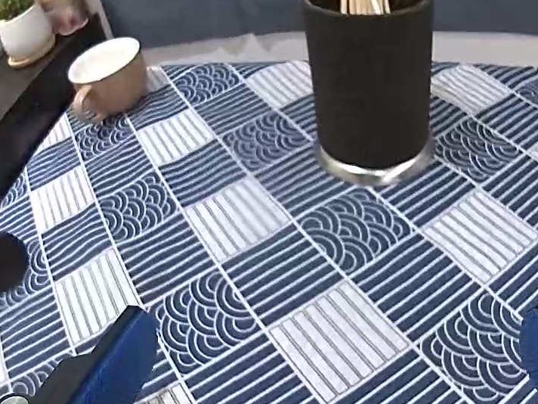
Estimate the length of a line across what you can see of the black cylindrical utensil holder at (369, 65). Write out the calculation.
Physical size ≈ 9.9 cm
Opposite edges: (312, 82), (430, 76)
Size in pixels = √((430 - 312)² + (82 - 76)²) = 118 px
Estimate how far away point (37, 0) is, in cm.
54.7
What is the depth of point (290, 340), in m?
0.326
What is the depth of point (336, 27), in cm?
33.0
